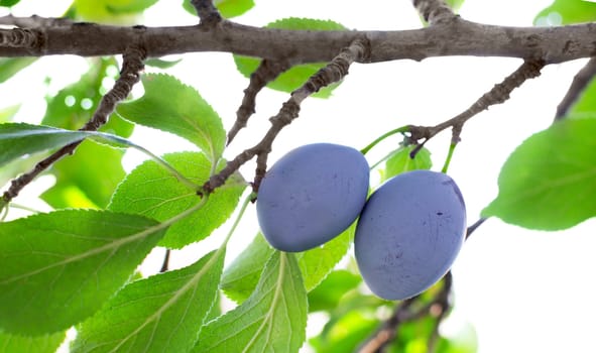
What's the z-distance of the point at <158, 36> from the camera (metres)? Roughly is fine. Just the number.
0.39

Tell me how far into the scene the fruit cluster located at <385, 220> sits, measured from the camera. (in metres) Roughly is fine. Just the number.
0.38

If I'm looking through this camera, how far away is the plum located at <409, 233> (metres)? Roughly is fine. Just the number.
0.38

Estimate how far the plum located at <409, 233> lies from the tree branch located at <291, 113> in the physical scene. (in metres) Roughly is fine. Just the number.
0.06

